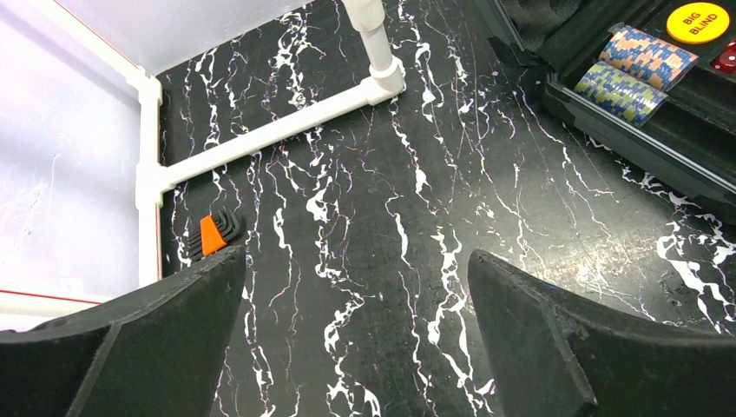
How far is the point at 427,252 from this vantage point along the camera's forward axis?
0.389 m

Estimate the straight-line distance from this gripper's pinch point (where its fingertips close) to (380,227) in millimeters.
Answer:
266

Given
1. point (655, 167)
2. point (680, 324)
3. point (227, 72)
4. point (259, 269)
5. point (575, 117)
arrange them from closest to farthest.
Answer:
point (680, 324) < point (655, 167) < point (575, 117) < point (259, 269) < point (227, 72)

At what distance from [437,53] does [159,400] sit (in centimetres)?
47.6

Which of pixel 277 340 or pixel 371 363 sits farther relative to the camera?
pixel 277 340

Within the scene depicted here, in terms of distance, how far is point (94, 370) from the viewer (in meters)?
0.066

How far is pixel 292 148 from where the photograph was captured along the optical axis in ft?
1.615

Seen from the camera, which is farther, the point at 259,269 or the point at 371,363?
the point at 259,269

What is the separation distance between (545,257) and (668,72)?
196mm

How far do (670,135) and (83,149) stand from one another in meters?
0.688

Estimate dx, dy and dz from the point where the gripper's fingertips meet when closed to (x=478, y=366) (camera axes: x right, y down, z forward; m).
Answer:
(0.109, 0.121, 0.188)

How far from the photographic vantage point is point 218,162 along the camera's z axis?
0.506 metres

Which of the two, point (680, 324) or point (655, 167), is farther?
point (655, 167)

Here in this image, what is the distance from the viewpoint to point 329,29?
1.794ft

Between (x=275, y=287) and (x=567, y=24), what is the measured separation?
16.00 inches

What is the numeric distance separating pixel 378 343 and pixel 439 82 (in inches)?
12.19

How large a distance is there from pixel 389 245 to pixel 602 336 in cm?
33.7

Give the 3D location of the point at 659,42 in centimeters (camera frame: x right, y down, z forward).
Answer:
(27.3, -15.6, 33.9)

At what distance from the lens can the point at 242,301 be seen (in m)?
0.438

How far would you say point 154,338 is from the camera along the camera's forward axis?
0.279ft

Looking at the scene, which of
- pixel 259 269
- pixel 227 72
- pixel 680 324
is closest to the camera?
pixel 680 324

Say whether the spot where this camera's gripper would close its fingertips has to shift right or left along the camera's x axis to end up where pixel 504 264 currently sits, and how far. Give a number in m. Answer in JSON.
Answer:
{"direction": "right", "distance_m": 0.049}

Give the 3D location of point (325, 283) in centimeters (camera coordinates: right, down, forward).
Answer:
(-4.0, 7.8, 41.3)

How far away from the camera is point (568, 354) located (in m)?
0.079

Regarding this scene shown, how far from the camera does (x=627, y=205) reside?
343 millimetres

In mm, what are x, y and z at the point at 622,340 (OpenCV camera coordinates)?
(44, 22, 63)

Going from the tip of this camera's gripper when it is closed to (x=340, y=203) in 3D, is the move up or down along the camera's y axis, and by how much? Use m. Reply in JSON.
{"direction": "up", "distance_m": 0.028}
